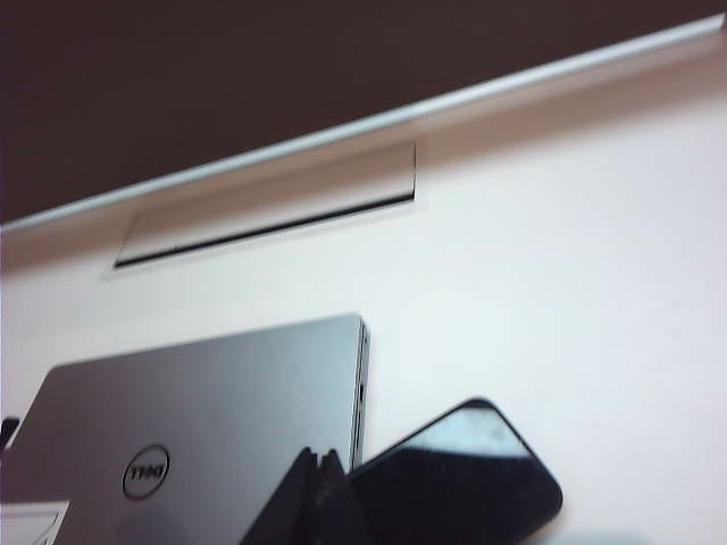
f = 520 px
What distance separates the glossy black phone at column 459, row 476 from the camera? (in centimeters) roughly 29.8 centimeters
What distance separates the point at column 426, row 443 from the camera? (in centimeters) roughly 31.7 centimeters
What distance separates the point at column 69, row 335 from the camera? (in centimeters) roughly 56.0 centimeters
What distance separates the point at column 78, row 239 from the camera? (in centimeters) roughly 69.4 centimeters
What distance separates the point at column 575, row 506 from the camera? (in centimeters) roughly 28.7 centimeters
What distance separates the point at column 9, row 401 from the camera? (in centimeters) roughly 52.3 centimeters
